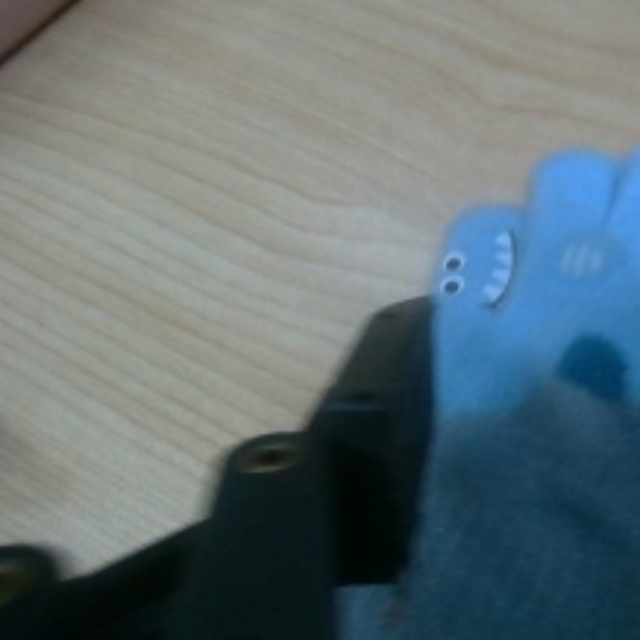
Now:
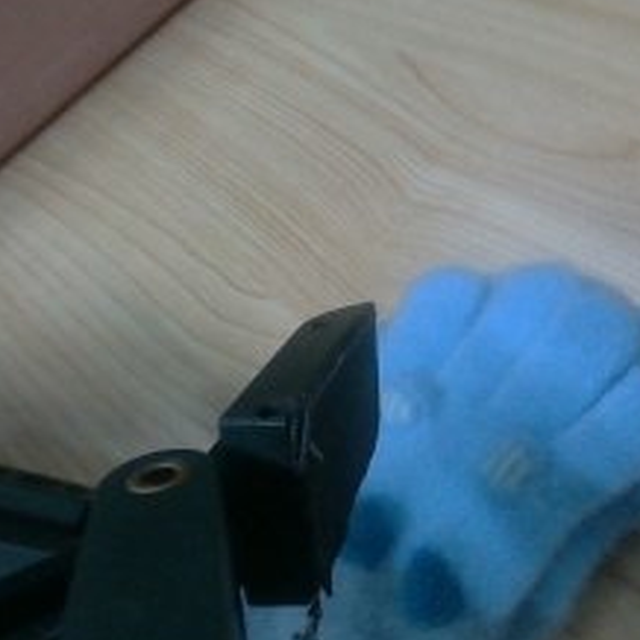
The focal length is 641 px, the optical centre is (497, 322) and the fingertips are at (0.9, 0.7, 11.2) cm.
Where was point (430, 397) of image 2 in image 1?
[613, 249]
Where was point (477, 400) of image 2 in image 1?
out of view
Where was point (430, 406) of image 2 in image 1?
[617, 256]
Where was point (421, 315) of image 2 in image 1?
[563, 188]
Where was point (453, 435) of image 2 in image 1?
out of view
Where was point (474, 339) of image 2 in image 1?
[629, 200]
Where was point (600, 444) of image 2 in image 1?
out of view
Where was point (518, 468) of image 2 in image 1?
out of view
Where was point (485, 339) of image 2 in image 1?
out of view
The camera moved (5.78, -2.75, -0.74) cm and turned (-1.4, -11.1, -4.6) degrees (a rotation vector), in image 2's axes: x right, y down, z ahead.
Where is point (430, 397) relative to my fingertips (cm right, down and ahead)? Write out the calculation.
Match in image 1: (613, 249)
Lens distortion: small
Corrected for the turn = (613, 249) rotated by (1.4, 11.1, 4.6) degrees = (755, 244)
Shift in x = 755 - 430 = 325 px
Pixels from centre = 755 - 497 = 258 px
Depth = (focal length * move right - pixels from centre * move ahead) / shift = (641 * 5.78 - 258 * (-0.74)) / 325 = (3704.98 - (-190.92)) / 325 = 3895.9 / 325 = 12.0 cm
Right of the camera = (x - centre x) * depth / focal length = (430 - 497) * 12.0 / 641 = -1.3 cm
Down from the camera = (y - centre y) * depth / focal length = (397 - 322) * 12.0 / 641 = 1.4 cm
Offset = (right, down, depth) - fingertips = (-1.3, 1.4, 12.0) - (0.9, 0.7, 11.2) = (-2.2, 0.7, 0.8) cm
Between the fingers? maybe
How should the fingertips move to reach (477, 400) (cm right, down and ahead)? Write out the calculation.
Match in image 1: out of view, so can't triangulate
Depth: about 11.8 cm
Right of the camera = (x - centre x) * depth / focal length = (477 - 497) * 11.8 / 641 = -0.4 cm
Down from the camera = (y - centre y) * depth / focal length = (400 - 322) * 11.8 / 641 = 1.4 cm
Offset = (right, down, depth) - fingertips = (-0.4, 1.4, 11.8) - (0.9, 0.7, 11.2) = (-1.3, 0.7, 0.6) cm
Between the fingers? yes
